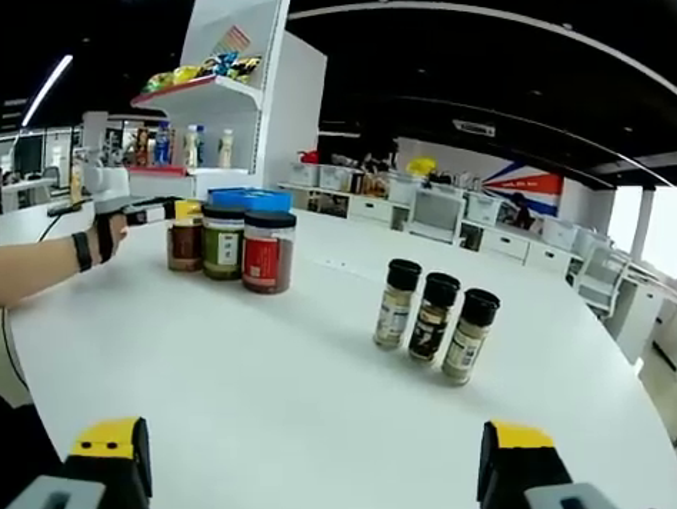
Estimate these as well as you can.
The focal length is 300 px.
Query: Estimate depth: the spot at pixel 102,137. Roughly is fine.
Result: 462 centimetres
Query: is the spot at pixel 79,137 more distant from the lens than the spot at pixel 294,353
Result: Yep
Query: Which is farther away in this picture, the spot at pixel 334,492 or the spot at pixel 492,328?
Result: The spot at pixel 492,328
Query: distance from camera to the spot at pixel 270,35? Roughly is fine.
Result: 111 centimetres
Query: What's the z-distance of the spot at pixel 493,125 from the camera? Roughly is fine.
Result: 543 centimetres
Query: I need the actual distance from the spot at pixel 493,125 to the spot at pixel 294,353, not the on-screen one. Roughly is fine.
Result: 678 centimetres
